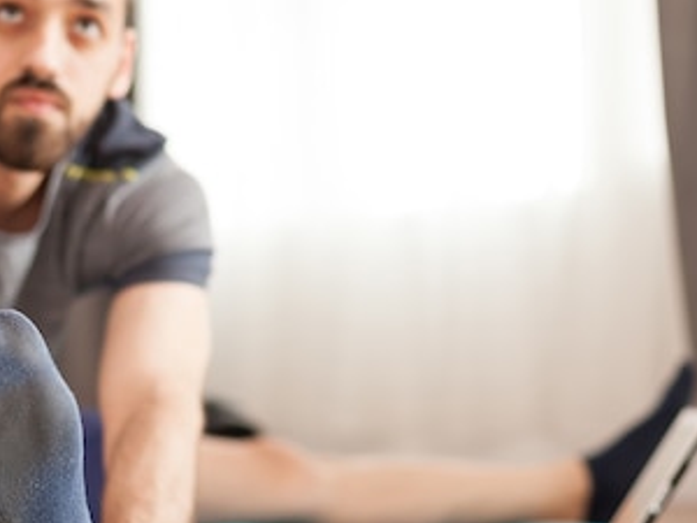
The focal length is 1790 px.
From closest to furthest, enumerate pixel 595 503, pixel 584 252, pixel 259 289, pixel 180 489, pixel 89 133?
pixel 180 489
pixel 89 133
pixel 595 503
pixel 584 252
pixel 259 289

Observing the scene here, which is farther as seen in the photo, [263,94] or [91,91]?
[263,94]

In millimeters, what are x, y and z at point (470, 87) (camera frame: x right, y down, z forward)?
(235, -336, 3506)

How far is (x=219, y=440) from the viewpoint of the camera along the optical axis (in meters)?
2.39

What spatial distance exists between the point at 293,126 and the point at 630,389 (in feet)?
3.35

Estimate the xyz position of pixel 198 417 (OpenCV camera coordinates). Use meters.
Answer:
(-0.14, 0.15, 1.72)

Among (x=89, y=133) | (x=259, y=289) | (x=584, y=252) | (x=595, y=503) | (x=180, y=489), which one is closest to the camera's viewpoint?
(x=180, y=489)

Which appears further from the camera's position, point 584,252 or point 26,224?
point 584,252

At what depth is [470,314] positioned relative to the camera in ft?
11.6

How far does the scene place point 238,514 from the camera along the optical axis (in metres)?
2.28

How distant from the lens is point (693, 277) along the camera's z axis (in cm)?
302

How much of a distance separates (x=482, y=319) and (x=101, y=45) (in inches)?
71.5

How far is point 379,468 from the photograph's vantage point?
2.51 metres

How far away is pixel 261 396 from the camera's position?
397 cm

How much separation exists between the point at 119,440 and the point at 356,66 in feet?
7.04

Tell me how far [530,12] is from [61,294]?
169cm

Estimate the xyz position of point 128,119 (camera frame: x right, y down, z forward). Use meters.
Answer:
(-0.24, -0.15, 1.92)

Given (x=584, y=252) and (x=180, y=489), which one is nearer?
(x=180, y=489)

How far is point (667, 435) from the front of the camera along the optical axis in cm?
228

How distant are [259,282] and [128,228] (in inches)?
81.9

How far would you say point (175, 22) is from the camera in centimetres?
417

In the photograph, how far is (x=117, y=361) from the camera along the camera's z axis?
1763 mm

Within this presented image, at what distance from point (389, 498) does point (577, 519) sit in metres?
0.28
